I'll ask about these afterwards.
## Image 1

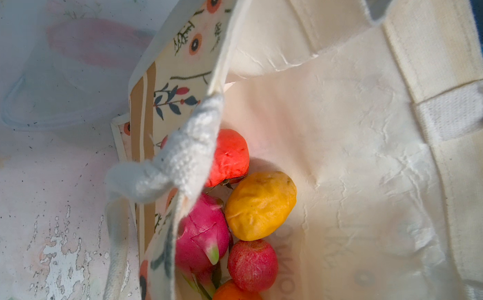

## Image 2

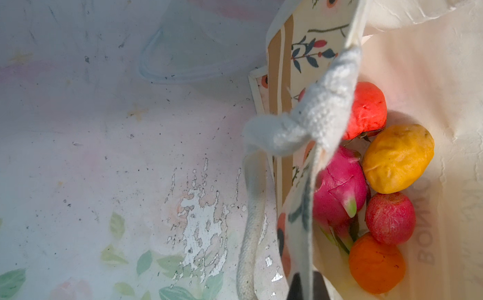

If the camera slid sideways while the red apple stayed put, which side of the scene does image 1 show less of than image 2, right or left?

Left.

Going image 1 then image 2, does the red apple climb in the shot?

Yes.

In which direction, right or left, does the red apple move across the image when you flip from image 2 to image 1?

Left.

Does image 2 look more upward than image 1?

No.

